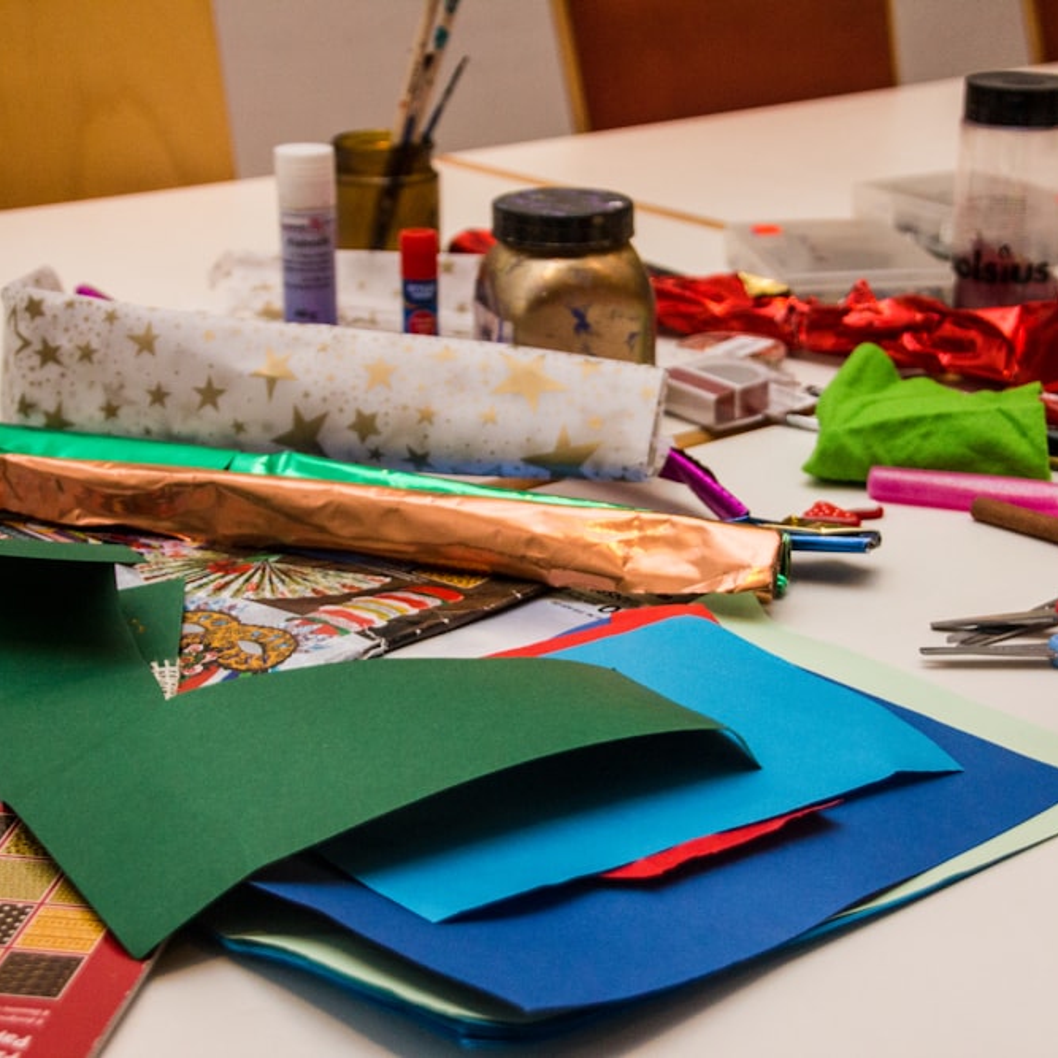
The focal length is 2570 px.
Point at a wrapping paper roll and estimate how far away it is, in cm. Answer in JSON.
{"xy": [325, 387], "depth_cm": 111.4}
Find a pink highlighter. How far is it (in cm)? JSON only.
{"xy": [1008, 489], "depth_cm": 111.5}
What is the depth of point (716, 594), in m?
1.012
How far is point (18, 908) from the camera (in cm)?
81.5
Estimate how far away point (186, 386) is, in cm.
112.3
